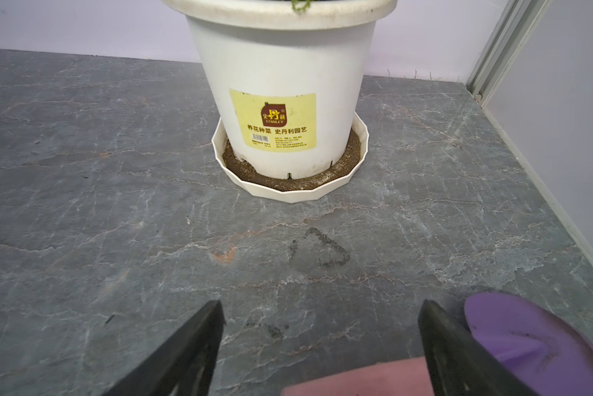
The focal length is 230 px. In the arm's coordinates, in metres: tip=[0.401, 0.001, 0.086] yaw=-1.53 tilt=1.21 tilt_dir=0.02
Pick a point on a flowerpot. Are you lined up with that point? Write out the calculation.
Flowerpot: pixel (283, 73)
Where the gripper would land if it went straight down: (316, 350)
Offset right in the image ≈ -0.023 m
Offset up in the image ≈ 0.115 m
Image right, in the arm's axes = (cos(yaw), sin(yaw)) = (cos(-1.53), sin(-1.53)) = (0.041, -0.999)
Image up, in the arm's axes = (-sin(yaw), cos(yaw)) = (0.999, 0.041)
Move = offset right * image right + offset up * image up = -0.023 * (0.041, -0.999) + 0.115 * (0.999, 0.041) = (0.114, 0.028) m
Goal = tip + move = (0.401, 0.001) + (0.114, 0.028) = (0.515, 0.029) m
Length of the move = sqrt(0.114^2 + 0.028^2) = 0.117 m
Lined up (within 0.02 m)? 0.117 >= 0.02, so no
